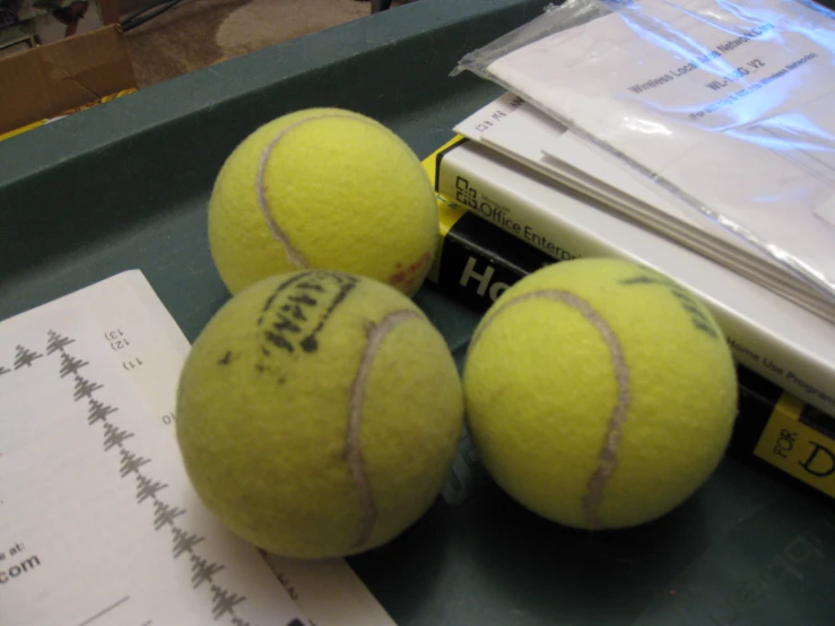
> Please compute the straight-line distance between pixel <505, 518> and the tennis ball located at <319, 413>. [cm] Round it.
8 cm
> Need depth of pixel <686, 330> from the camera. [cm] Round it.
25 cm
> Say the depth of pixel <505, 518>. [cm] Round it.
29 cm
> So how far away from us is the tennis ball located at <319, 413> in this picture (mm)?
233 mm
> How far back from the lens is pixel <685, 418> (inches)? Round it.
10 in
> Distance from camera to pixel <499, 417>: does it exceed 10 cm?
yep
